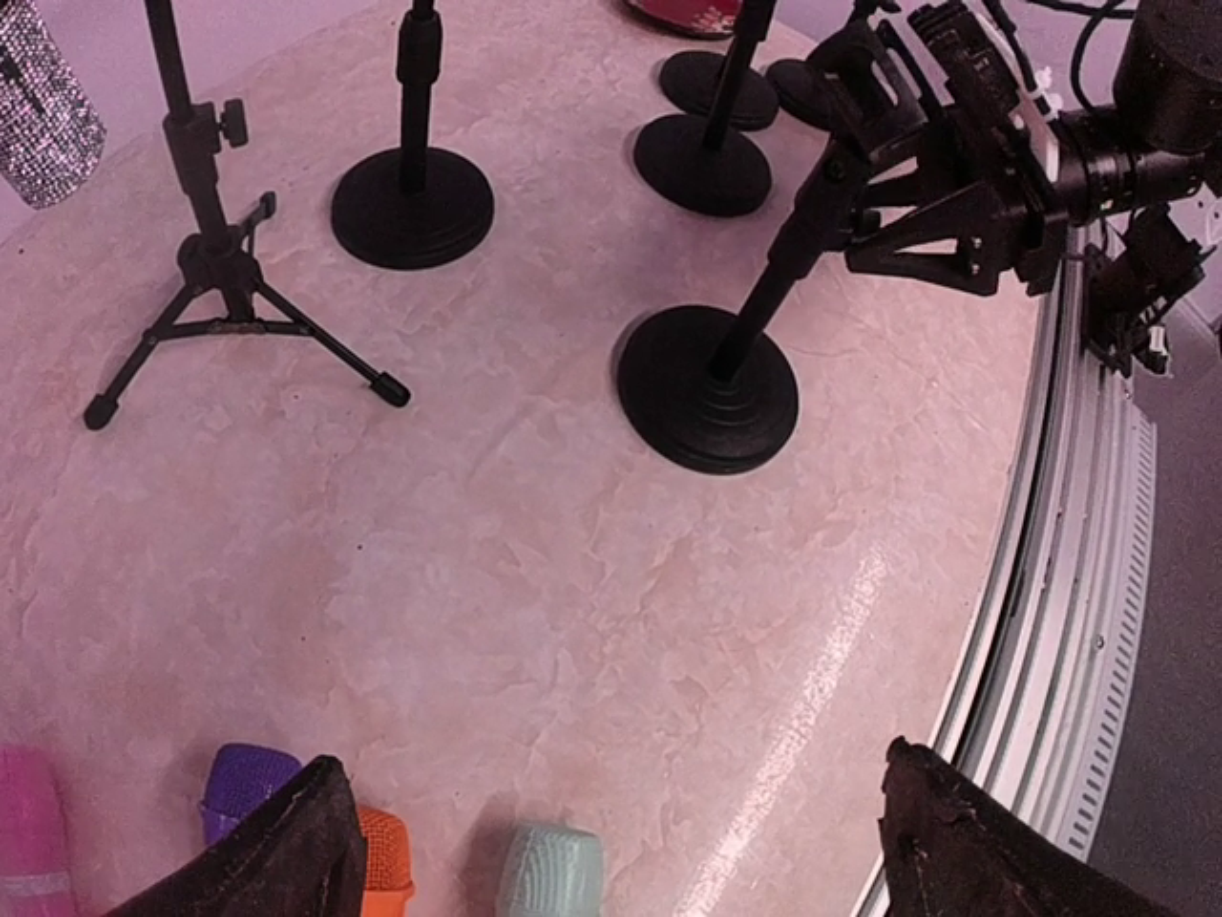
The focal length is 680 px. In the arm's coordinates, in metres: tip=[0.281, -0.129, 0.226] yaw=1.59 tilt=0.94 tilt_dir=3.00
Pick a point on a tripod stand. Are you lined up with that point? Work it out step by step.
Tripod stand: at (218, 258)
Going straight down, the gripper lands at: (523, 784)
Offset right in the picture ≈ -0.169 m
Offset up in the picture ≈ 0.225 m
Picture right, in the arm's axes = (cos(yaw), sin(yaw)) = (cos(1.59), sin(1.59)) = (-0.019, 1.000)
Picture up, in the arm's axes = (-sin(yaw), cos(yaw)) = (-1.000, -0.019)
Move = offset right × picture right + offset up × picture up = -0.169 × (-0.019, 1.000) + 0.225 × (-1.000, -0.019) = (-0.222, -0.173) m
Goal = tip + move = (0.281, -0.129) + (-0.222, -0.173) = (0.059, -0.302) m
Length of the move = √((-0.222)² + (-0.173)²) = 0.281 m
Lined up (within 0.02 m)? 0.281 ≥ 0.02, so no
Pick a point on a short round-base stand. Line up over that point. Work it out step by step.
Short round-base stand: at (711, 425)
Going straight down, the gripper lands at: (523, 784)
Offset right in the picture ≈ 0.100 m
Offset up in the picture ≈ 0.190 m
Picture right, in the arm's axes = (cos(yaw), sin(yaw)) = (cos(1.59), sin(1.59)) = (-0.019, 1.000)
Picture up, in the arm's axes = (-sin(yaw), cos(yaw)) = (-1.000, -0.019)
Move = offset right × picture right + offset up × picture up = 0.100 × (-0.019, 1.000) + 0.190 × (-1.000, -0.019) = (-0.192, 0.096) m
Goal = tip + move = (0.281, -0.129) + (-0.192, 0.096) = (0.089, -0.033) m
Length of the move = √((-0.192)² + 0.096²) = 0.215 m
Lined up already (within 0.02 m)? 0.215 ≥ 0.02, so no
